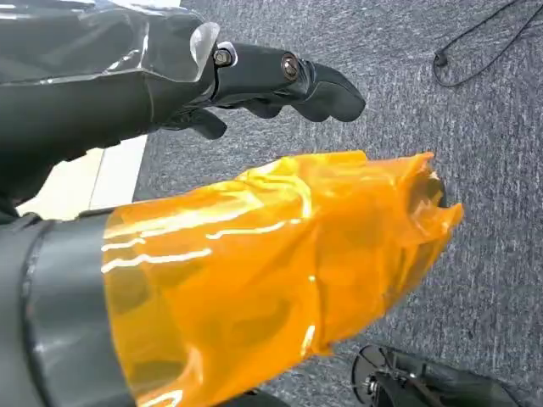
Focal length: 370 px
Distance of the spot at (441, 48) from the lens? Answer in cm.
Depth: 59.9cm.
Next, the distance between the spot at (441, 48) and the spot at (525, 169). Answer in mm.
About 243mm apart.
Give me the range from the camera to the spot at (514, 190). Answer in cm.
Approximately 49.9cm.
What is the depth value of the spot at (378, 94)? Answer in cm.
Somewhere near 65.3cm.
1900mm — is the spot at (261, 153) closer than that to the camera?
yes
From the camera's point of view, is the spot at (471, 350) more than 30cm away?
yes
